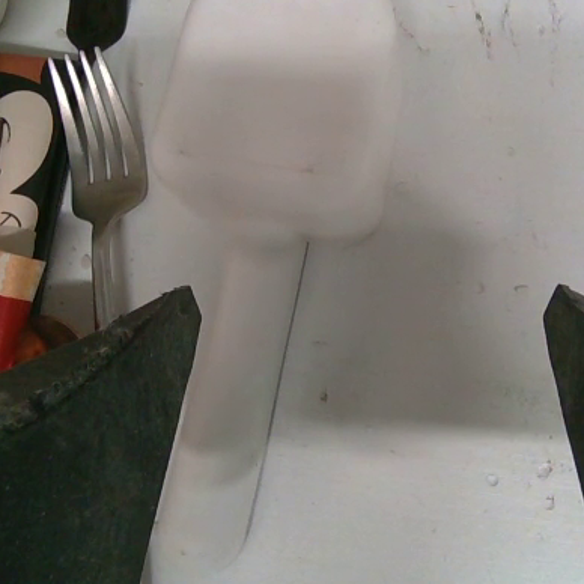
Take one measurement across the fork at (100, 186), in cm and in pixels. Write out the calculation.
Actual size ≈ 2.6 cm
Endpoints: (73, 191), (147, 178)
Size in pixels = √((147 - 73)² + (191 - 178)²) = 75 px
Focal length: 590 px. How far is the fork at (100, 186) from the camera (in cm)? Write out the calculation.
Depth = focal length · actual size / size in pixels = 590 · 2.6 / 75 = 20.5 cm
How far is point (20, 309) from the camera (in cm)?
17.1
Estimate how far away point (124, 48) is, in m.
0.22
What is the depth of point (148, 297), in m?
0.19
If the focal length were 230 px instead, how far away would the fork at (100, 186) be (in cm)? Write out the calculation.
Depth = focal length · actual size / size in pixels = 230 · 2.6 / 75 = 8.0 cm
